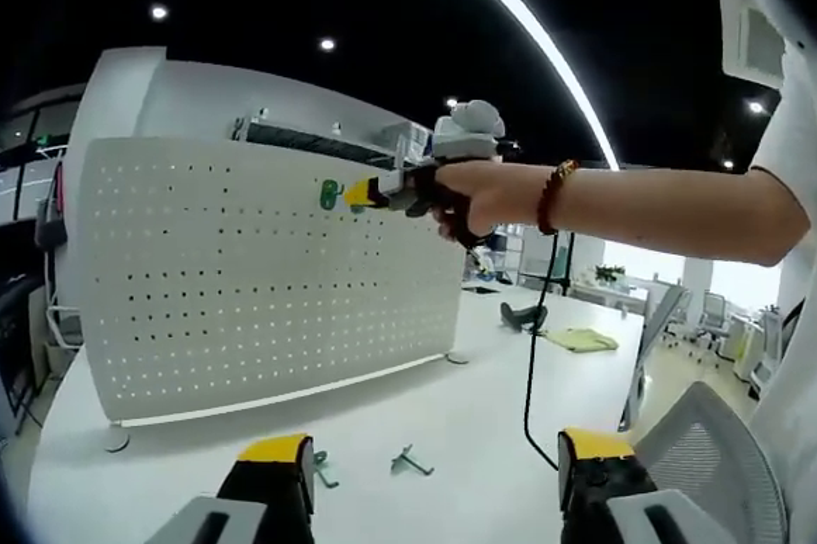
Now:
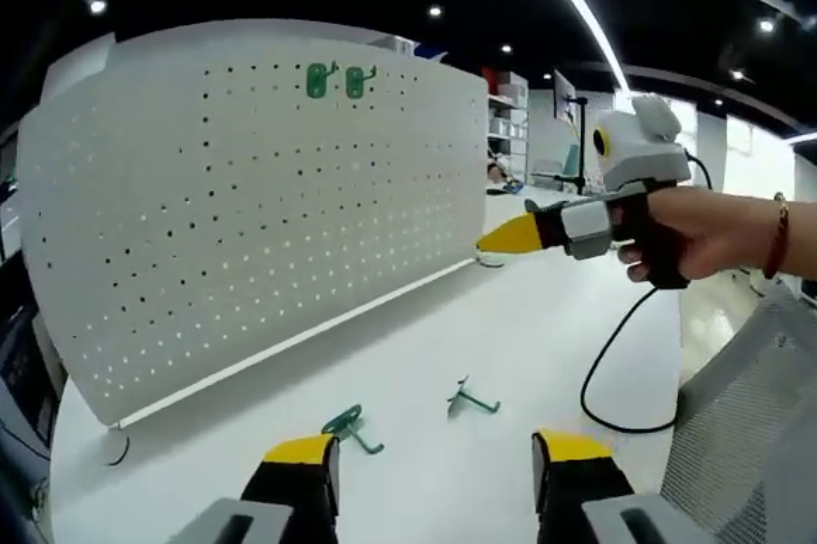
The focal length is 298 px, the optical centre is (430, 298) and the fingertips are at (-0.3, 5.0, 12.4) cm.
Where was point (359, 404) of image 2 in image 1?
[325, 451]
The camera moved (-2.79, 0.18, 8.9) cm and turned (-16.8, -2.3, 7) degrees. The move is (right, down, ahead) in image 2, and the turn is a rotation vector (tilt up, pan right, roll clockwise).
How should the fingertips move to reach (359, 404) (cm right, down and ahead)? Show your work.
Match in image 1: (325, 451)
Lens distortion: too large to triangulate
Depth ≈ 24.4 cm
Right of the camera ≈ -6.2 cm
Down from the camera ≈ 9.3 cm
Offset = (right, down, depth) - fingertips = (-6.2, 9.3, 24.4) - (-0.3, 5.0, 12.4) = (-5.9, 4.3, 12.0) cm
Would closing now pinch that exact spot? no
